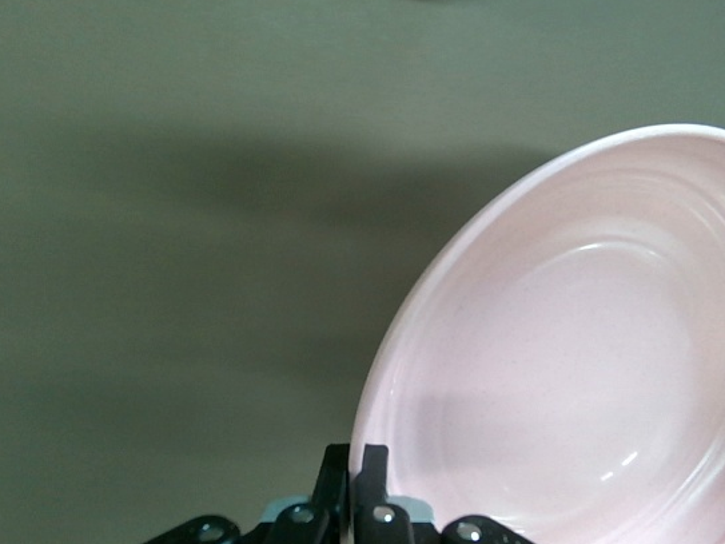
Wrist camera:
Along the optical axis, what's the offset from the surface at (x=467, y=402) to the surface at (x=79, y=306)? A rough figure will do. The gap is 109mm.
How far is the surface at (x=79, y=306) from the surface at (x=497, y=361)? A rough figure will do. ~219mm
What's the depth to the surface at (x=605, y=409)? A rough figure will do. Approximately 173mm.
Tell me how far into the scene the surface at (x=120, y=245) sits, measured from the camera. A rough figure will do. Maybe 263mm.
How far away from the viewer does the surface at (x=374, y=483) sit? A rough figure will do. The surface at (x=374, y=483) sits about 135mm away.
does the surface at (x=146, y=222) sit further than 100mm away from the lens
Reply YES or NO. YES.
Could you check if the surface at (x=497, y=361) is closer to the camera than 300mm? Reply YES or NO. YES.
